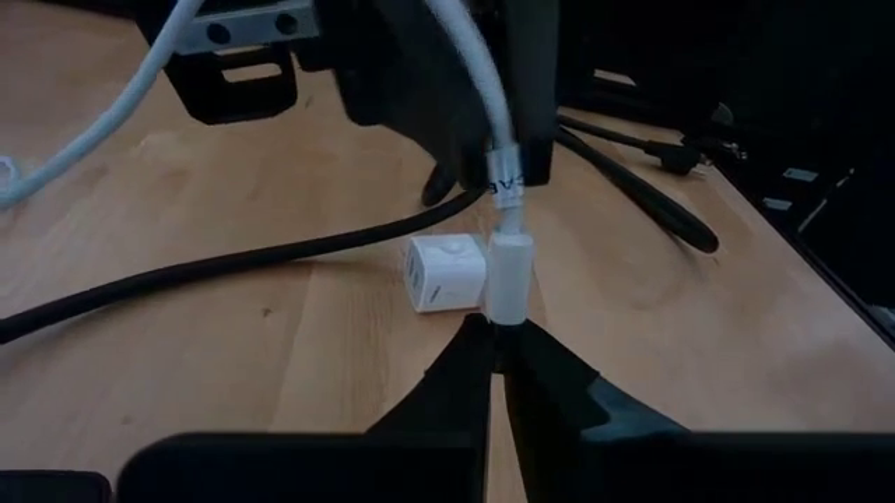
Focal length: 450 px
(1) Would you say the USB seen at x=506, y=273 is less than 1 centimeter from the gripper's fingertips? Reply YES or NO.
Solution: NO
